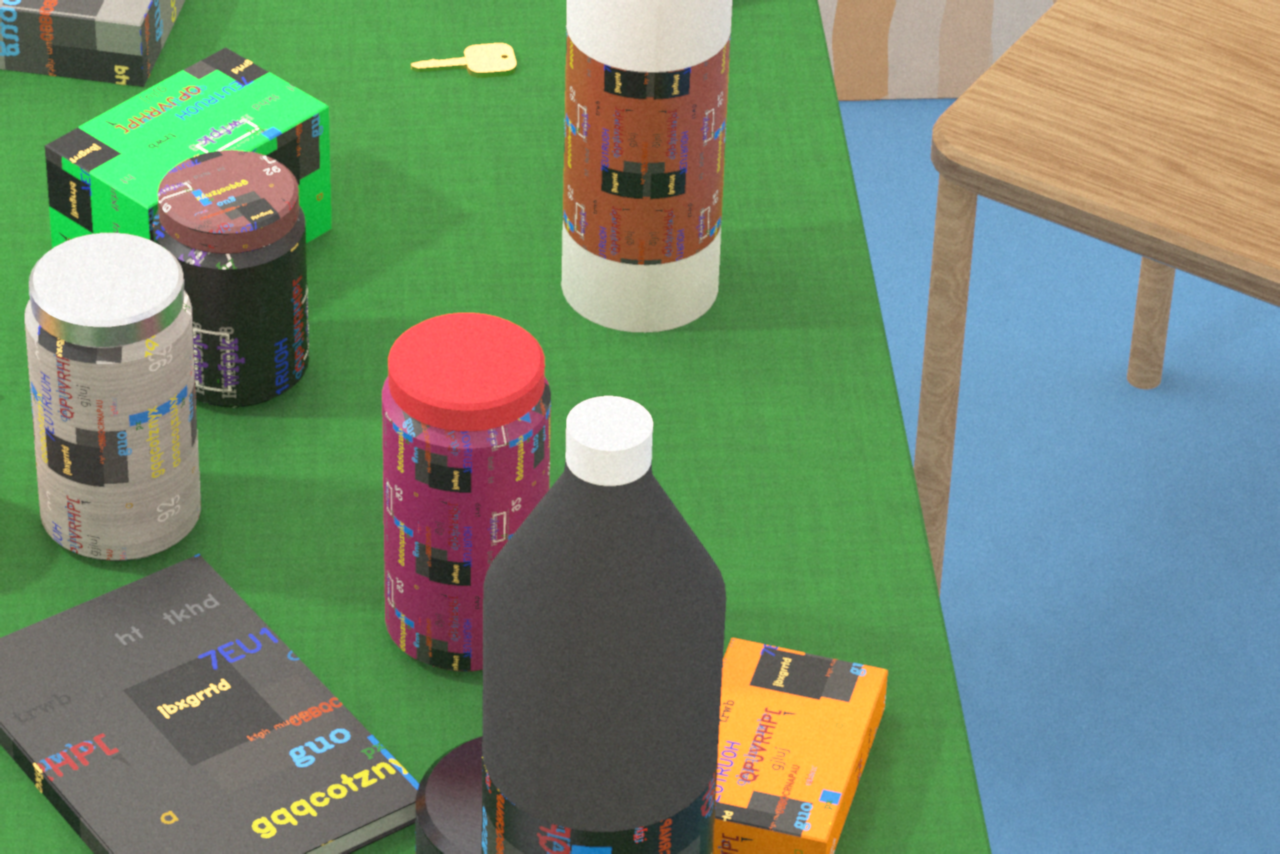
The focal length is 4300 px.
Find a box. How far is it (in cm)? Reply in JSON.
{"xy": [791, 747], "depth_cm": 179.6}
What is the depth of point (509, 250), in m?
2.100
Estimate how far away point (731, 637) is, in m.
1.884
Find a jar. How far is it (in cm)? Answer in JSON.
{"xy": [239, 272], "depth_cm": 194.3}
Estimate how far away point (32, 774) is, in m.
1.798
